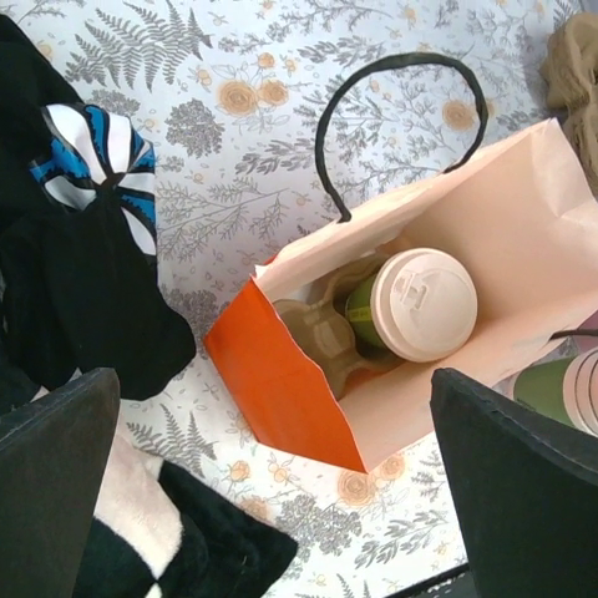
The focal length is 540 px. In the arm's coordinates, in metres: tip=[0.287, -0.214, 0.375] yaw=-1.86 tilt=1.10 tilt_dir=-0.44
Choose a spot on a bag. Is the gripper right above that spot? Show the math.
Bag: at (508, 212)
Where the gripper would land: (174, 401)
Error right in the picture ≈ 0.207 m
Error up in the picture ≈ 0.126 m
Picture right, in the arm's axes = (cos(yaw), sin(yaw)) = (cos(-1.86), sin(-1.86)) = (-0.285, -0.958)
Picture up, in the arm's axes = (-sin(yaw), cos(yaw)) = (0.958, -0.285)
Move = error right * picture right + error up * picture up = 0.207 * (-0.285, -0.958) + 0.126 * (0.958, -0.285) = (0.062, -0.234) m
Target = tip + move = (0.287, -0.214) + (0.062, -0.234) = (0.349, -0.448) m
Length of the move = sqrt(0.062^2 + (-0.234)^2) = 0.242 m
Lined up (within 0.02 m)? 0.242 >= 0.02, so no
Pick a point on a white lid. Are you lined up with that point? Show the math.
White lid: at (424, 295)
Where the gripper would land: (174, 401)
Error right in the picture ≈ 0.177 m
Error up in the picture ≈ 0.080 m
Picture right, in the arm's axes = (cos(yaw), sin(yaw)) = (cos(-1.86), sin(-1.86)) = (-0.285, -0.958)
Picture up, in the arm's axes = (-sin(yaw), cos(yaw)) = (0.958, -0.285)
Move = error right * picture right + error up * picture up = 0.177 * (-0.285, -0.958) + 0.080 * (0.958, -0.285) = (0.026, -0.192) m
Target = tip + move = (0.287, -0.214) + (0.026, -0.192) = (0.313, -0.406) m
Length of the move = sqrt(0.026^2 + (-0.192)^2) = 0.194 m
Lined up (within 0.02 m)? 0.194 >= 0.02, so no
